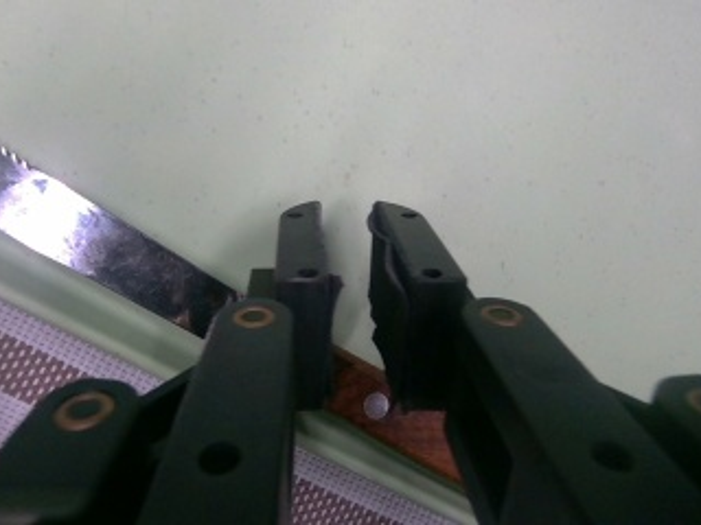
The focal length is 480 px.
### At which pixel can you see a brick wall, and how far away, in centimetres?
No brick wall in view.

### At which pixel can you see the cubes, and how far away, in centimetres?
Can't see any cubes.

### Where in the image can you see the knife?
<71, 235>

